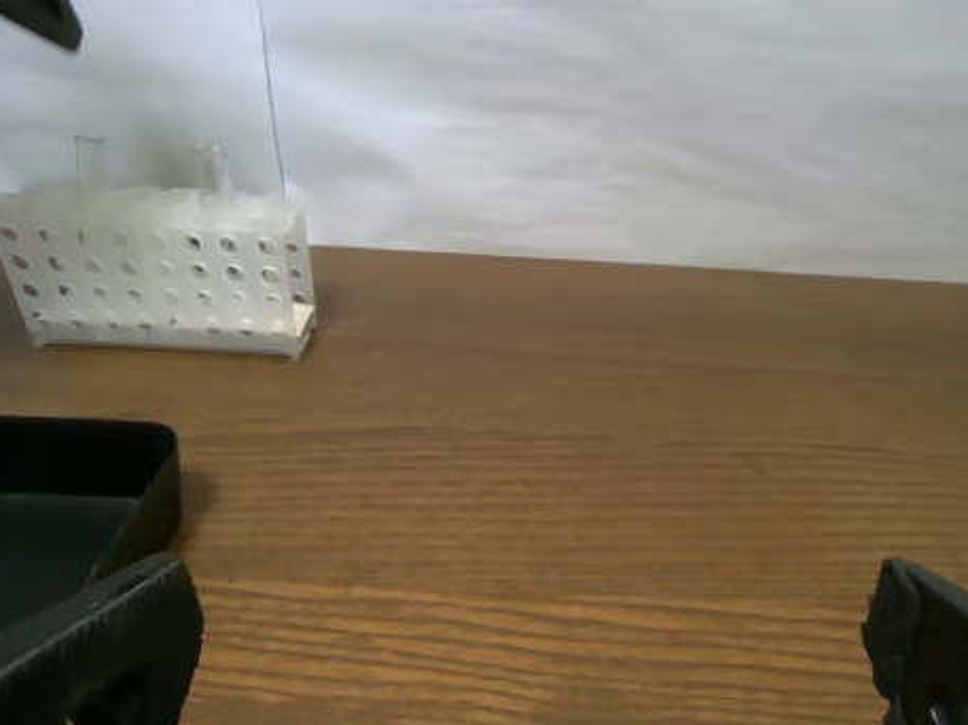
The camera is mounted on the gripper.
Question: How far in front of the tool tip does the black tray @ <79, 511> sit along the gripper's axis, ignoring sideways offset, in mm?
Answer: 188 millimetres

Question: How much does the wrist need to advance for the fingertips to be even with the white perforated plastic rack @ <145, 266>, in mm?
Answer: 339 millimetres

Question: Does the black tray @ <79, 511> sit on the left-hand side of the gripper in this picture? Write 1 for yes and 0 for no.
Answer: 1

Question: How far do I shift left or right to line up with the white perforated plastic rack @ <145, 266>, in mm?
Answer: left by 248 millimetres

